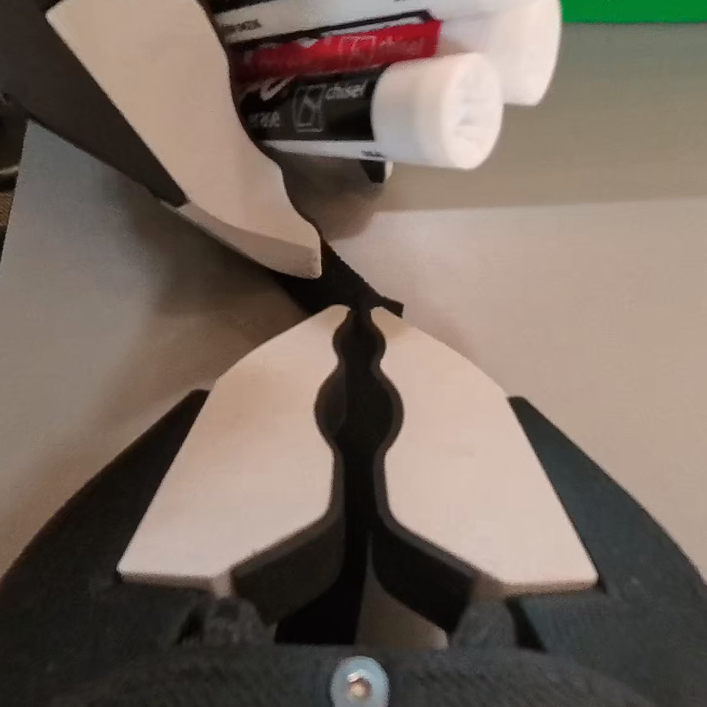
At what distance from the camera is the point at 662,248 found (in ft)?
0.587

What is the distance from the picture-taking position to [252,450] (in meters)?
0.084

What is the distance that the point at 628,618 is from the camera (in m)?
0.061

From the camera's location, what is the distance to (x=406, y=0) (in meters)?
0.085

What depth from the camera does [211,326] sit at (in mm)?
159

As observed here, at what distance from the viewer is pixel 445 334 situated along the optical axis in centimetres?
16.4

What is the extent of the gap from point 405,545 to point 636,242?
15.8 cm

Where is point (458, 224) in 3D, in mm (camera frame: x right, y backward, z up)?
(37, -175, 46)

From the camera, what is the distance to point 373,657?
0.177 feet

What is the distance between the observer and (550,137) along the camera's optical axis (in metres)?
0.187

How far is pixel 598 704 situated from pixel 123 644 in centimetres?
5.1

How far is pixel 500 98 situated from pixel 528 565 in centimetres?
7.6

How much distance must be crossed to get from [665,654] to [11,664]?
73 millimetres

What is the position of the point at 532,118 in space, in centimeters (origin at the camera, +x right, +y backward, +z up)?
(6.8, -18.9, 9.0)

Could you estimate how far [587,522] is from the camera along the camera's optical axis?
0.239ft

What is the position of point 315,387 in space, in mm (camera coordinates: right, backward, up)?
(-7, -98, -6)

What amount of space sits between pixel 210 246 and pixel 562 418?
0.415 feet
